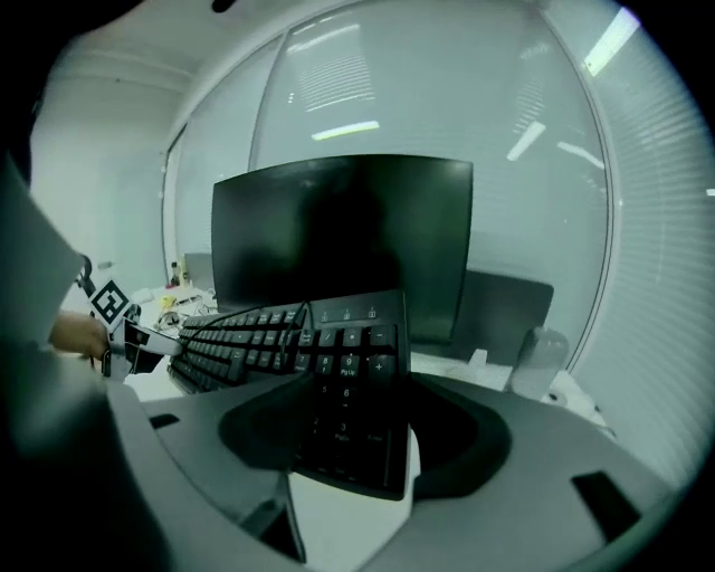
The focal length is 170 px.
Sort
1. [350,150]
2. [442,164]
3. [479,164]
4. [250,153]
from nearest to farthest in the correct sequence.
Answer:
[442,164] → [479,164] → [350,150] → [250,153]

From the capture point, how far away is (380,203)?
0.899 feet

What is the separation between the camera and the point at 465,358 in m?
0.37

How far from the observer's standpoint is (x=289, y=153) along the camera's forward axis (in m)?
0.47

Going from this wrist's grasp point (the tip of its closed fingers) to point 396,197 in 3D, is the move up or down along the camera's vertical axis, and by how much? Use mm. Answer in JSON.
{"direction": "up", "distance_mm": 207}

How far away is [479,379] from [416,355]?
0.17 meters

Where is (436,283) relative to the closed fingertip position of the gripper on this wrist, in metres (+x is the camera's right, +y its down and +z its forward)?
(0.144, -0.059, 0.180)

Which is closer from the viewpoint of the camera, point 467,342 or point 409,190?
point 409,190

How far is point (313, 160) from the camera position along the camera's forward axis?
0.28m

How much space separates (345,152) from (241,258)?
396 millimetres

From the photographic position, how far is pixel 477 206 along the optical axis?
0.32 meters

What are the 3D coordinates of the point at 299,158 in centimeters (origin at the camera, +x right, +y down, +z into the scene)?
(-19.3, -42.0, 45.6)

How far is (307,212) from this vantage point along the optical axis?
0.982 feet

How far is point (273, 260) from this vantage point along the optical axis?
0.33m

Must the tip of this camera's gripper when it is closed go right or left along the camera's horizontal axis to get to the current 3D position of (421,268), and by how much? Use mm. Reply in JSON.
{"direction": "right", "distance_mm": 117}

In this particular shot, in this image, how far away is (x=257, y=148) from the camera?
0.51 metres

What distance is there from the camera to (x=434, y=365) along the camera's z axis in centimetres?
37.5

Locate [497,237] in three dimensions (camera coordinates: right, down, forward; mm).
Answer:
(319, -114, 317)

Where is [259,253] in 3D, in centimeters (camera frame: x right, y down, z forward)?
(-21.8, -7.4, 33.6)

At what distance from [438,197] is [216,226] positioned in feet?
1.69

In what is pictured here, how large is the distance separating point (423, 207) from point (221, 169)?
39.79 inches

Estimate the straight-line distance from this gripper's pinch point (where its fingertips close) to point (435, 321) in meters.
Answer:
0.24

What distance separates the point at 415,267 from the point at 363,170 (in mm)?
197

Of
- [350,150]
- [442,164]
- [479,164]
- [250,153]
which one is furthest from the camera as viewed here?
[250,153]

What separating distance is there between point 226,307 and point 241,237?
20.3 cm

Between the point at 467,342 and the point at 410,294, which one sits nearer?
the point at 410,294

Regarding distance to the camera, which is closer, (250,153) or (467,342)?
(467,342)
